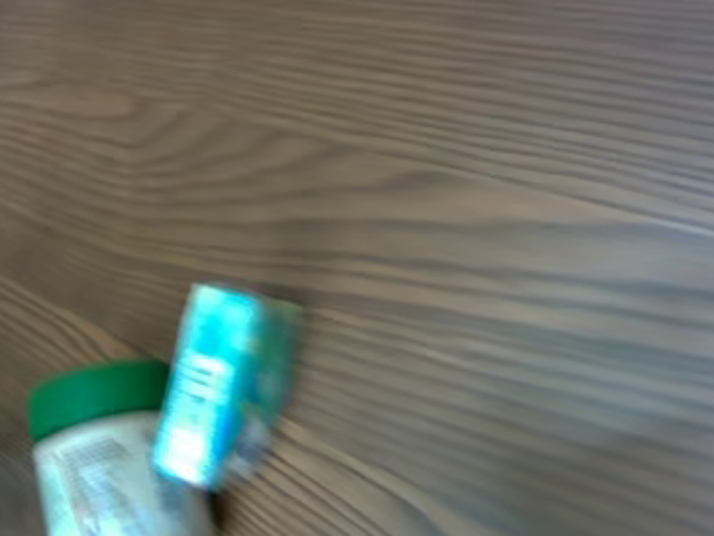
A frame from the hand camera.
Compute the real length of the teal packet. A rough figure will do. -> 76 mm end to end.
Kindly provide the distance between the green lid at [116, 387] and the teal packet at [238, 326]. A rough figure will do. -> Straight line: 63 mm.
